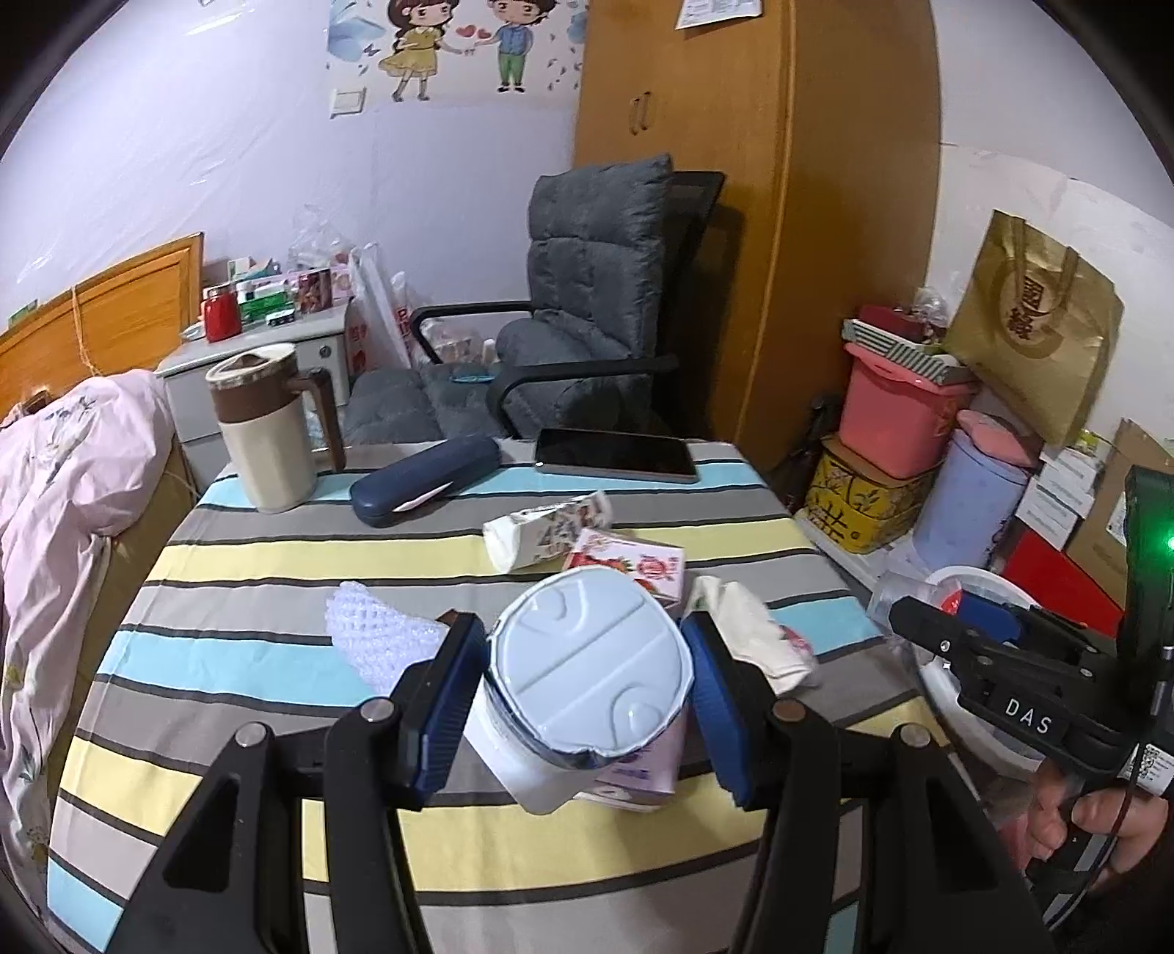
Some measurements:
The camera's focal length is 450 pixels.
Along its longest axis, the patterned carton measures 9.2 centimeters.
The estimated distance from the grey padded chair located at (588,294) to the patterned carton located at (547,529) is 47.4 centimeters.
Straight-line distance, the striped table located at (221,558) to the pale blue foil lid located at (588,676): 34.7 centimeters.
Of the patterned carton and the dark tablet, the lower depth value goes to the patterned carton.
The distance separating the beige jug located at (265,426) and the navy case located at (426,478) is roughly 14.7 centimeters.
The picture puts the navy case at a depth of 36.1 centimeters.
